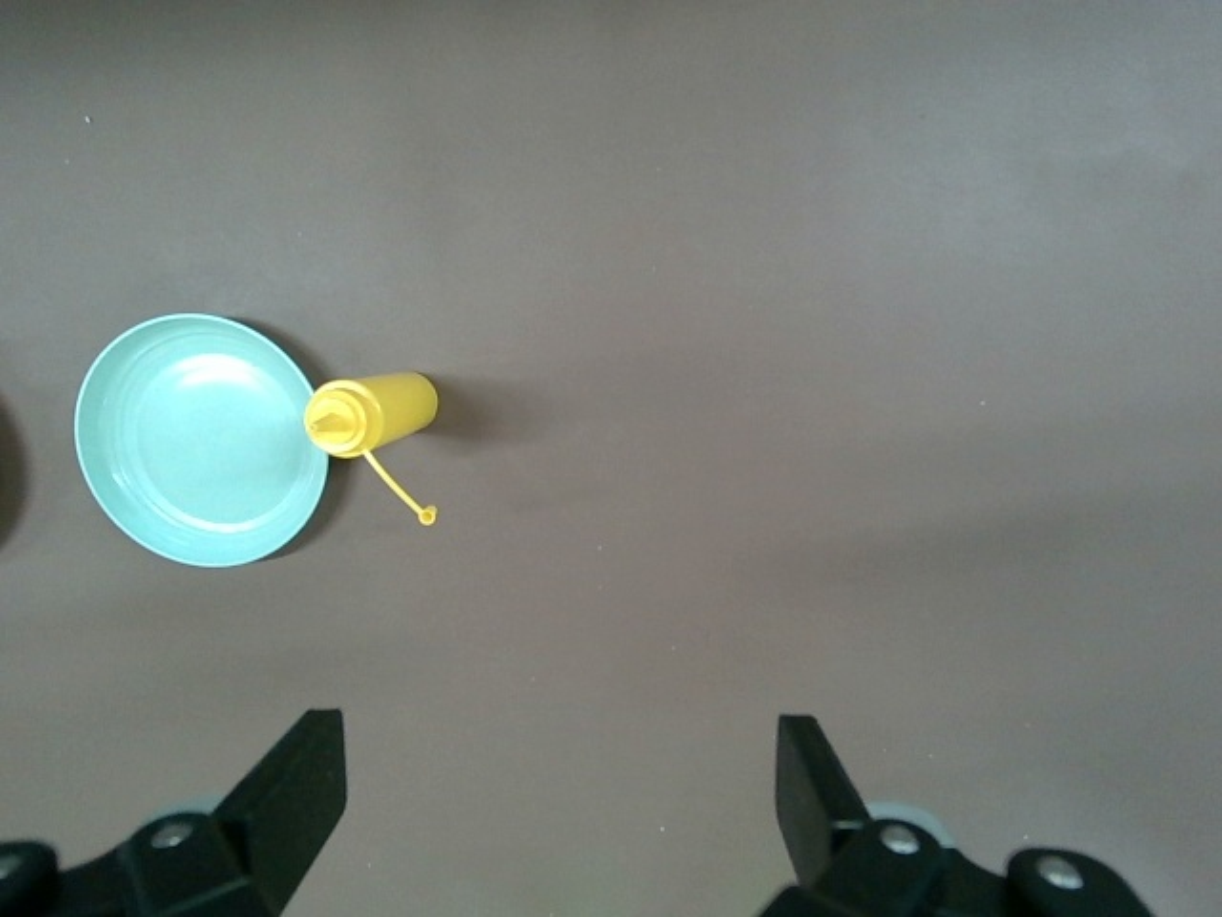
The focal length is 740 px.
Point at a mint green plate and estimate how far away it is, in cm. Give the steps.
Position in the image: (201, 463)
Edge pixels: (174, 316), (223, 565)
Apparent size = √((223 - 174)² + (565 - 316)²) = 254 px
Actual size ≈ 19.8 cm
Distance from the camera = focal length · actual size / apparent size = 740 · 19.8 / 254 = 57.7 cm
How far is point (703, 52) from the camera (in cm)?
53.5
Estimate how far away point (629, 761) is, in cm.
63.6
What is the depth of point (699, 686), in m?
0.622
